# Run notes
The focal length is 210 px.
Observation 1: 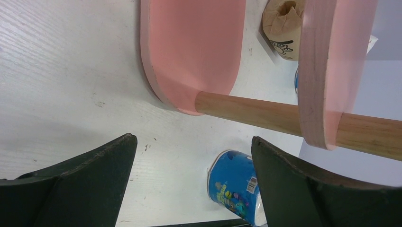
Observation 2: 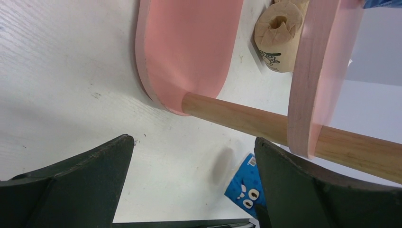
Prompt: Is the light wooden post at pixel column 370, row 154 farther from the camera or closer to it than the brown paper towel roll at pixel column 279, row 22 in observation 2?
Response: Closer

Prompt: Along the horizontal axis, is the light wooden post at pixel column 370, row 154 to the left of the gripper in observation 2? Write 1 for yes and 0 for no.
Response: 0

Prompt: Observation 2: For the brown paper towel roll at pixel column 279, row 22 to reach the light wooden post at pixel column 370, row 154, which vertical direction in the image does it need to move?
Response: Down

